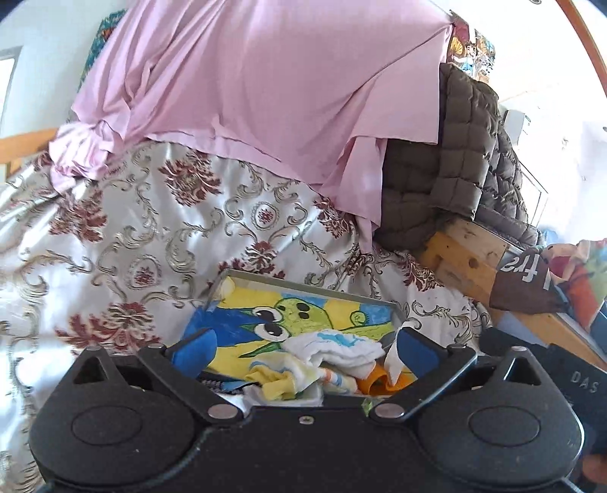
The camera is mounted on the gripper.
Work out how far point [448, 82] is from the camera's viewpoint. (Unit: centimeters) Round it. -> around 67 centimeters
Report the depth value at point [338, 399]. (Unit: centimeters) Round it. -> around 30 centimeters
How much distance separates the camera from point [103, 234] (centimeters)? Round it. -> around 42 centimeters
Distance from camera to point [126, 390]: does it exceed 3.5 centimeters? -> yes
